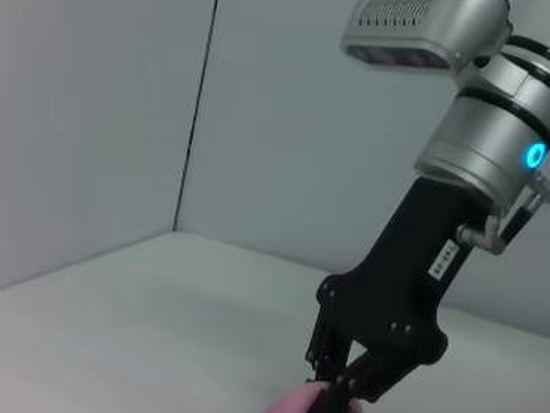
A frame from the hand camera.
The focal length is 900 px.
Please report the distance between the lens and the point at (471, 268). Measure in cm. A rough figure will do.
Its depth is about 80 centimeters.
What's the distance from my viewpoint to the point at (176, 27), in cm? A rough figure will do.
It's about 77 centimeters away.
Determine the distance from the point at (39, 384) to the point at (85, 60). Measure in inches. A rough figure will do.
It's about 10 inches.
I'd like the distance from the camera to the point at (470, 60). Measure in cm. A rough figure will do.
The depth is 43 centimeters.
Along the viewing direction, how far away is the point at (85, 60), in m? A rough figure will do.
The depth is 0.66 meters.
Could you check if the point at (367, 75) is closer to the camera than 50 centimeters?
Nope
